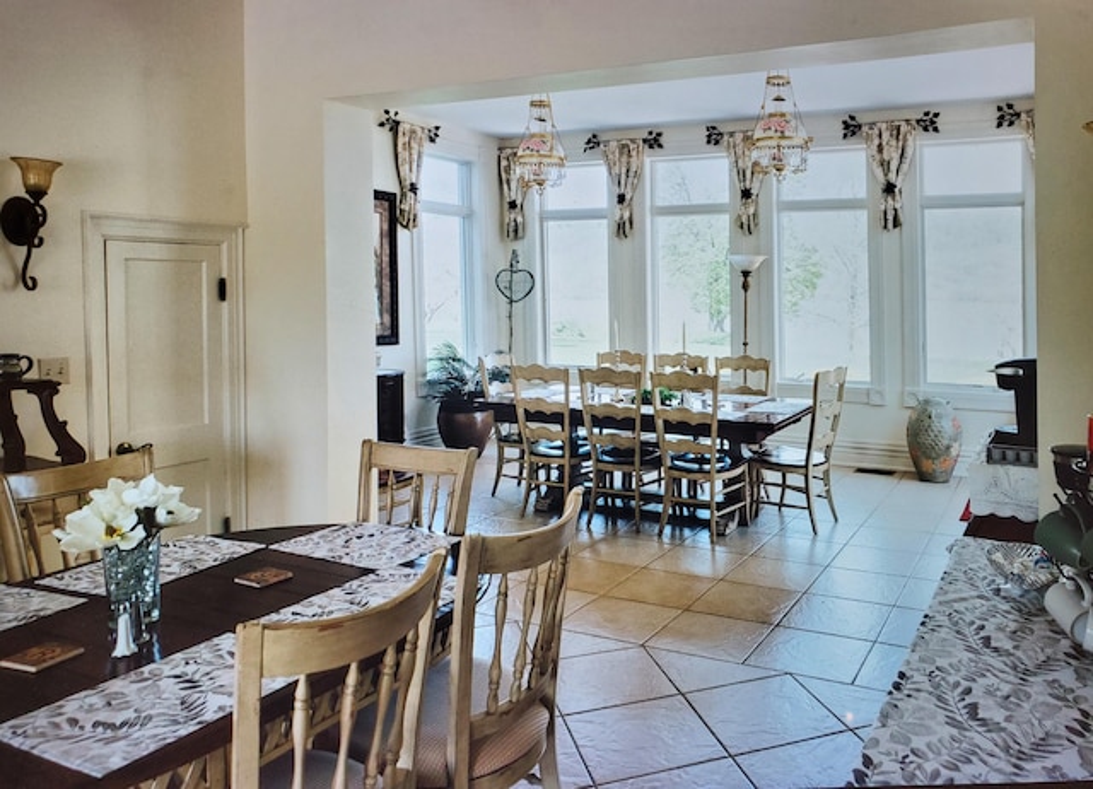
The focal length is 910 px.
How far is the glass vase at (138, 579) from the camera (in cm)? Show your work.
Opposite edges: (143, 540), (143, 631)
Physical size ≈ 18.8 cm
Size in the image = 631 - 540 = 91 px
Distance from the camera = focal length * physical size / size in the image = 910 * 18.8 / 91 = 188.0 cm
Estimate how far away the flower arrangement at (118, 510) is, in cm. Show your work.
Opposite edges: (58, 543), (182, 487)
Physical size ≈ 27.8 cm
Size in the image = sqrt((182 - 58)^2 + (543 - 487)^2) = 136 px
Distance from the camera = focal length * physical size / size in the image = 910 * 27.8 / 136 = 186.0 cm
